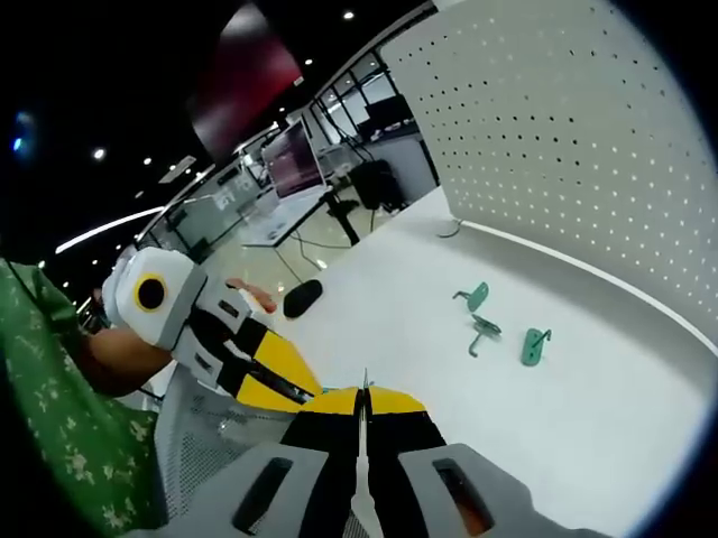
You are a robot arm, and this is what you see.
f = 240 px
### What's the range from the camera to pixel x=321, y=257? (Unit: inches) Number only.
104.2

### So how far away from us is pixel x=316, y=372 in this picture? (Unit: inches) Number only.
13.0

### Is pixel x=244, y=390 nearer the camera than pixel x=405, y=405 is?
no

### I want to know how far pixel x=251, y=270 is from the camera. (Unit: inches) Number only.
135.7

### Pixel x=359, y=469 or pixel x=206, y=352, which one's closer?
pixel x=206, y=352

